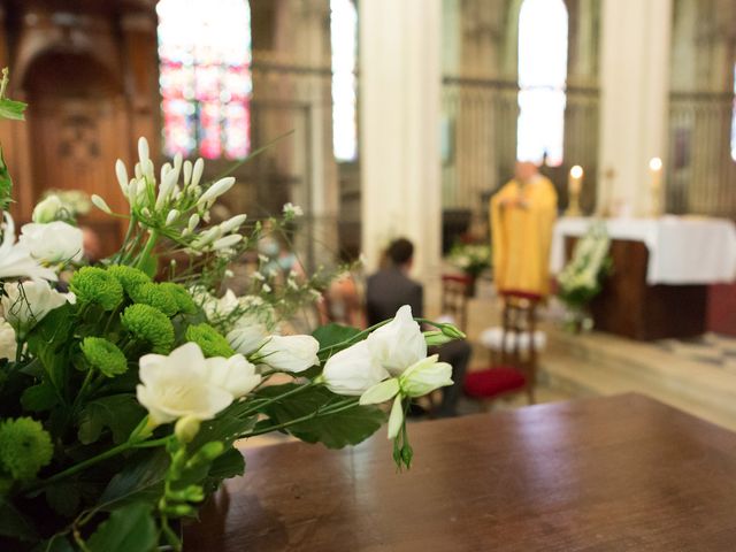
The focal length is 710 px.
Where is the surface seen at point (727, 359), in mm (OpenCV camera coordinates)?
(2727, 633, 5379)

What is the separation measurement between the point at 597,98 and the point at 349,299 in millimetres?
8085

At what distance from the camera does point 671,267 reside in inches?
221

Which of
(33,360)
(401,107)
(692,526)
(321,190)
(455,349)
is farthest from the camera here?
(321,190)

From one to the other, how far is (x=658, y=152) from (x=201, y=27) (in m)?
7.07

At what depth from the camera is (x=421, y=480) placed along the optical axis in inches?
50.7

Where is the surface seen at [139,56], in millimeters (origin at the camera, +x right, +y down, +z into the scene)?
(-2223, -2133, 6902)

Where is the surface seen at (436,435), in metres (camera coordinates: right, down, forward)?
(0.15, 0.35, 1.55)

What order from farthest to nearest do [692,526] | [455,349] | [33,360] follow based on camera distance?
1. [455,349]
2. [692,526]
3. [33,360]

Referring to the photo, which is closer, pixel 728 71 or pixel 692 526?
pixel 692 526

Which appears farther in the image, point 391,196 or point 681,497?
point 391,196

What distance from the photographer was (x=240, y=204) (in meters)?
11.6

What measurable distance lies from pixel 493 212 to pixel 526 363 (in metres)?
2.29

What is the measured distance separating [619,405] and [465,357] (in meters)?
2.45

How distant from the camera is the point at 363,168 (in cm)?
813

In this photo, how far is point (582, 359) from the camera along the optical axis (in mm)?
5930

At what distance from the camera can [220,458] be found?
0.76 metres

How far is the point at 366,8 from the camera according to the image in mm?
7816

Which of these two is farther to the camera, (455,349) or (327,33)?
(327,33)

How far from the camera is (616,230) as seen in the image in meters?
6.10

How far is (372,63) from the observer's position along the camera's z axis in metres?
7.92

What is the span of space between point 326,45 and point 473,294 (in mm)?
6546

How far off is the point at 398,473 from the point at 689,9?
552 inches
